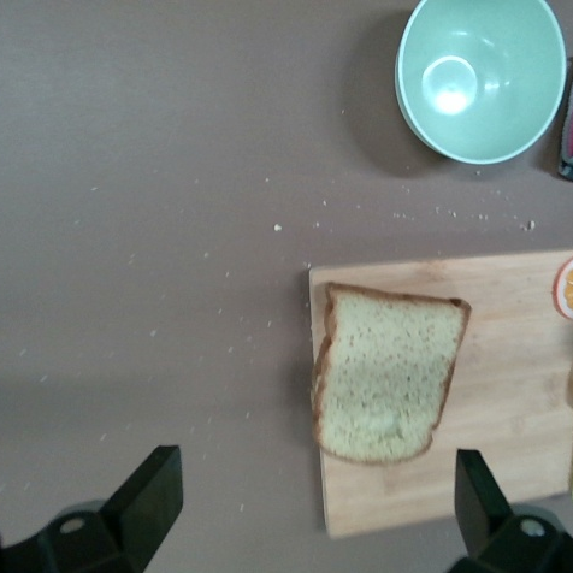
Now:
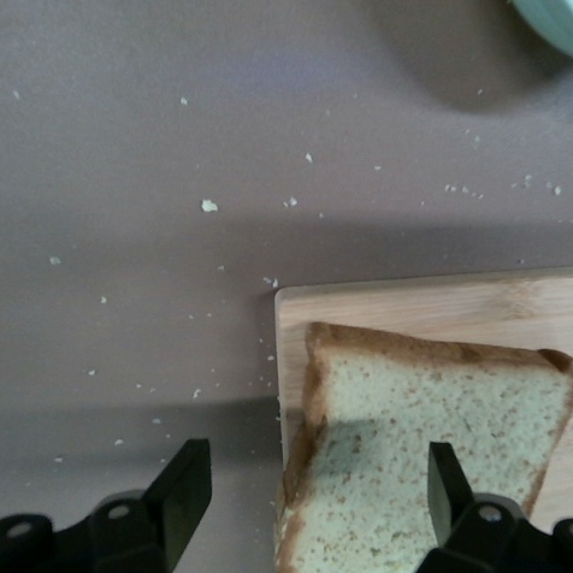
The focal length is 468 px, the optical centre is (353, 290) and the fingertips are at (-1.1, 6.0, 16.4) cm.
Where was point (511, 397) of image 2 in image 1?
[430, 319]
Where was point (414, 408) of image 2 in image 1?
[379, 323]
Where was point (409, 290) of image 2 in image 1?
[376, 266]
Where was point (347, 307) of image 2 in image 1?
[345, 275]
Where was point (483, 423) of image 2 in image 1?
[416, 332]
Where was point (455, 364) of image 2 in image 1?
[399, 300]
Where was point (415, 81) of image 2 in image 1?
[375, 164]
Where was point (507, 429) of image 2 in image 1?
[430, 336]
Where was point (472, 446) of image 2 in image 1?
[411, 345]
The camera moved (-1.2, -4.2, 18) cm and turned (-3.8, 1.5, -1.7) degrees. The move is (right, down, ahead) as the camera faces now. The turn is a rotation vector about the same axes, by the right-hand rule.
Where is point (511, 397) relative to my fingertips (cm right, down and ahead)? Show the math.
Same point in image 1: (430, 319)
Lens distortion: small
Corrected for the turn = (430, 319) rotated by (3.8, -1.5, 1.7) degrees = (417, 290)
Shift in y = 290 - 397 = -107 px
Pixels from centre = 290 - 290 = 0 px
Depth = (focal length * move down - pixels from centre * move ahead) / shift = (468 * (-4.2) - 0 * 18) / (-107) = (-1965.6 - 0) / (-107) = -1965.6 / (-107) = 18.4 cm
Right of the camera = (x - centre x) * depth / focal length = (511 - 353) * 18.4 / 468 = 6.2 cm
Down from the camera = (y - centre y) * depth / focal length = (397 - 290) * 18.4 / 468 = 4.2 cm
Offset = (right, down, depth) - fingertips = (6.2, 4.2, 18.4) - (-1.1, 6.0, 16.4) = (7.3, -1.8, 2.0) cm
Between the fingers? no
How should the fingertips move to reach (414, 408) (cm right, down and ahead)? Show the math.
Same point in image 1: (379, 323)
Lens distortion: small
Corrected for the turn = (379, 323) rotated by (3.8, -1.5, 1.7) degrees = (366, 292)
Shift in y = 292 - 408 = -116 px
Pixels from centre = 292 - 290 = 2 px
Depth = (focal length * move down - pixels from centre * move ahead) / shift = (468 * (-4.2) - 2 * 18) / (-116) = (-1965.6 - 36) / (-116) = -2001.6 / (-116) = 17.3 cm
Right of the camera = (x - centre x) * depth / focal length = (414 - 353) * 17.3 / 468 = 2.3 cm
Down from the camera = (y - centre y) * depth / focal length = (408 - 290) * 17.3 / 468 = 4.4 cm
Offset = (right, down, depth) - fingertips = (2.3, 4.4, 17.3) - (-1.1, 6.0, 16.4) = (3.4, -1.6, 0.9) cm
Between the fingers? maybe
